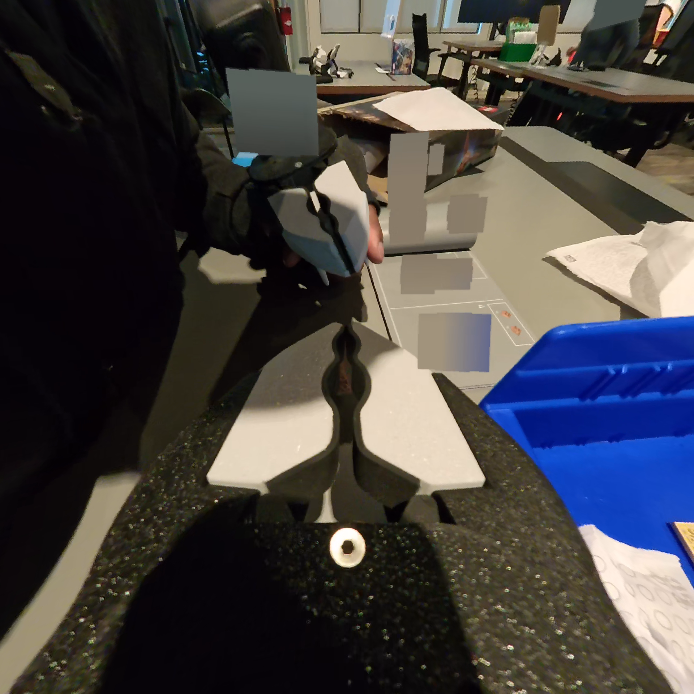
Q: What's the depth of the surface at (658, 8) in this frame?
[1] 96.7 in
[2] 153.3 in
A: [1]
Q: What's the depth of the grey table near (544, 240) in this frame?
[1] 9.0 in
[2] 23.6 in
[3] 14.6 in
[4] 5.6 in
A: [3]
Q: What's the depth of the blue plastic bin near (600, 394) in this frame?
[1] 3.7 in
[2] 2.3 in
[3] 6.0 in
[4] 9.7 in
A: [3]
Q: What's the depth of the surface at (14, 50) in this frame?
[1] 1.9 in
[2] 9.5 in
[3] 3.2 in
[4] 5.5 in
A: [4]
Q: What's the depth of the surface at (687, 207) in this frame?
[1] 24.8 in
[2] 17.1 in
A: [2]
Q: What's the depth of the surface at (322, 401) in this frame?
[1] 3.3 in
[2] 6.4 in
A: [1]
